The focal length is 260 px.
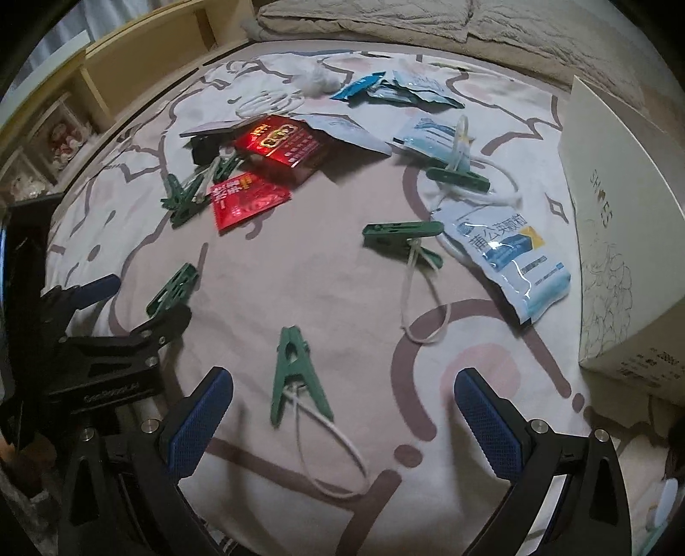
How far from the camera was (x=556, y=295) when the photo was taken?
0.130 meters

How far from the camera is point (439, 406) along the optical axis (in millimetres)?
120

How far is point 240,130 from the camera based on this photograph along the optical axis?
22.1cm

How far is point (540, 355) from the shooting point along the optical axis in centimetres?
12.3

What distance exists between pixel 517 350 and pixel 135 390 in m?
0.213

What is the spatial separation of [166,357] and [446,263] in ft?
0.634

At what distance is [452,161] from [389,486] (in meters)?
0.221

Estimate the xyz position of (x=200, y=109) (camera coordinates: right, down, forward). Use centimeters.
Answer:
(-25.1, -32.2, 32.4)

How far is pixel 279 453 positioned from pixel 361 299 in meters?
0.097

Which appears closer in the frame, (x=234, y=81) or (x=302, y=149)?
(x=302, y=149)

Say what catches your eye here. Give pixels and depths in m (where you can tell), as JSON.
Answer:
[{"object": "peg", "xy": [173, 288], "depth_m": 0.158}, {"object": "white shoe box", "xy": [620, 239]}]

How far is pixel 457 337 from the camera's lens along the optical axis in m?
0.135

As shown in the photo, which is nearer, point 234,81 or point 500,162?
point 500,162

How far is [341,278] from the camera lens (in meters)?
0.159

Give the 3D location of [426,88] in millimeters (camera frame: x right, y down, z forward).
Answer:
(103, -263, 248)

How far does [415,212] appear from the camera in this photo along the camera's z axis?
17.8 centimetres

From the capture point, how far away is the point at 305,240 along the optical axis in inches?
6.85
